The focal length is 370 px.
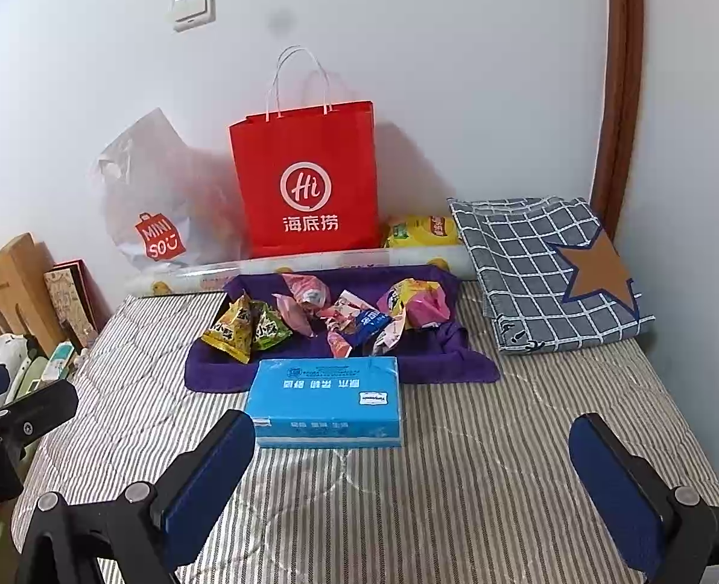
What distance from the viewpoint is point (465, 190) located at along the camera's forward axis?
68.1 centimetres

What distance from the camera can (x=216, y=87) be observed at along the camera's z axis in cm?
58.1

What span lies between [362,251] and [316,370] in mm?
271

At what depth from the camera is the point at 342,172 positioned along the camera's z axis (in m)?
0.555

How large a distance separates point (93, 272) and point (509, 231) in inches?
39.28

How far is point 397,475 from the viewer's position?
331mm

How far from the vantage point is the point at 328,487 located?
32.5 cm

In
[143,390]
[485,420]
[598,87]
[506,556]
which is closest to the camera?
[506,556]

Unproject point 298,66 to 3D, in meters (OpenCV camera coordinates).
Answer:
(-0.120, -0.394, 0.563)

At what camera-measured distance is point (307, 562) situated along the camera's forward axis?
0.862 feet

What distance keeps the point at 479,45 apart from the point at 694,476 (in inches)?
28.37

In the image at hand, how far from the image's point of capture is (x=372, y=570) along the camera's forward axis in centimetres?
25.3

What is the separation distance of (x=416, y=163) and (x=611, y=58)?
45.2 cm

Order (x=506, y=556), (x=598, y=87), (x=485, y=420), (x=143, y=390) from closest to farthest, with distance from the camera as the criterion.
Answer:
(x=506, y=556)
(x=485, y=420)
(x=143, y=390)
(x=598, y=87)

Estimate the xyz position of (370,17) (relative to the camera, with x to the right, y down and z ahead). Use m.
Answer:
(-0.001, -0.467, 0.510)

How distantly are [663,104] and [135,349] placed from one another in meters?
0.976

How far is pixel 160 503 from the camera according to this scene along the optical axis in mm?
67

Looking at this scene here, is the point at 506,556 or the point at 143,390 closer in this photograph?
the point at 506,556

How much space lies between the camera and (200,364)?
1.407 ft

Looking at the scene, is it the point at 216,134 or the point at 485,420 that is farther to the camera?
the point at 216,134

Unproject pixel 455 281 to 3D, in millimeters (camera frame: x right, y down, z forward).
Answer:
(147, -17, 561)

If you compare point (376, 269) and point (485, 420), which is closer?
point (485, 420)

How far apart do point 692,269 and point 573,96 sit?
1.274ft
